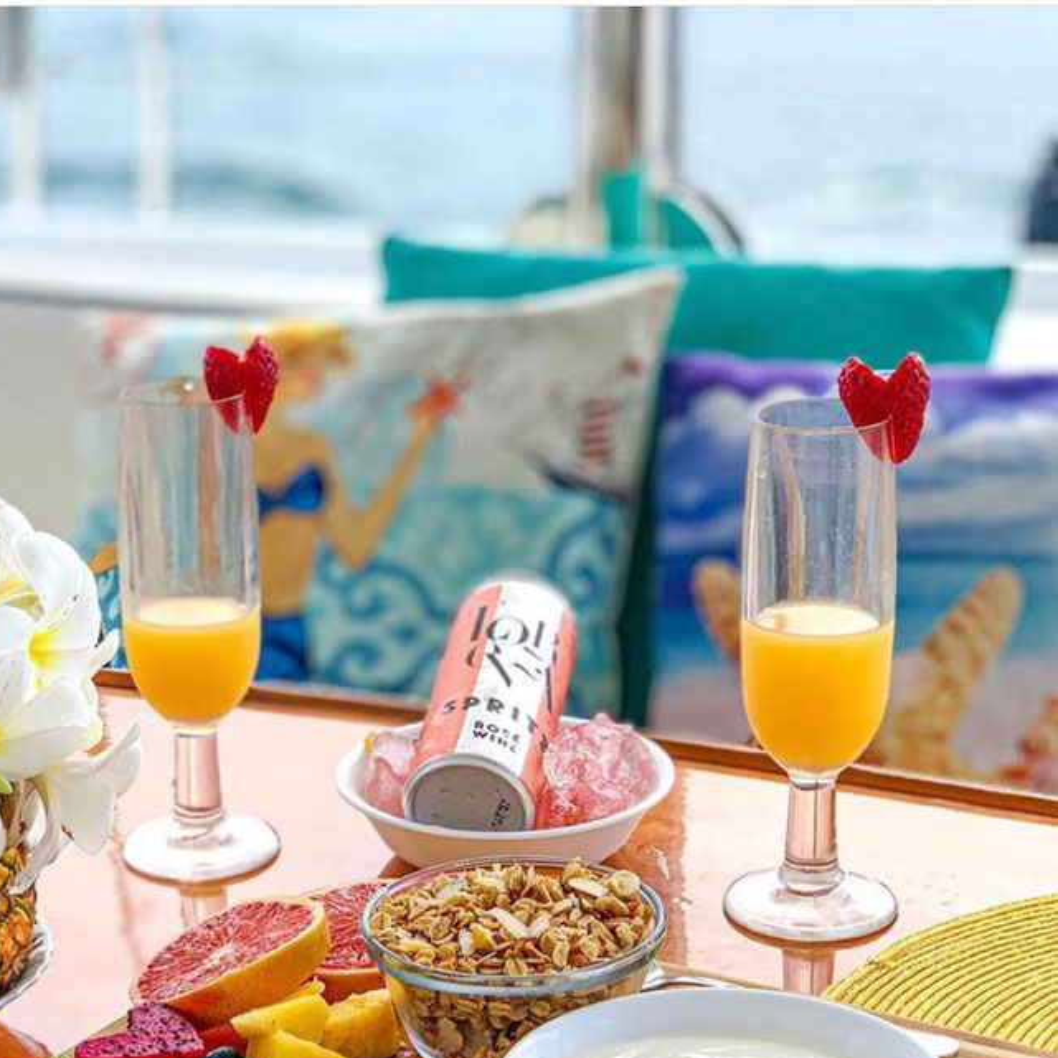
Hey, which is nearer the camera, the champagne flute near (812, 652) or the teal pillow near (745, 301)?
the champagne flute
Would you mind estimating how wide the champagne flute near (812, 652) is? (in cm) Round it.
about 6 cm
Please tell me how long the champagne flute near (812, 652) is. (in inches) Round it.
about 8 in
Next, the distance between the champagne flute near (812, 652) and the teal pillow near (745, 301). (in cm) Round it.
about 79 cm
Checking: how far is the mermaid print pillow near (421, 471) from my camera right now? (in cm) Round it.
about 198 cm
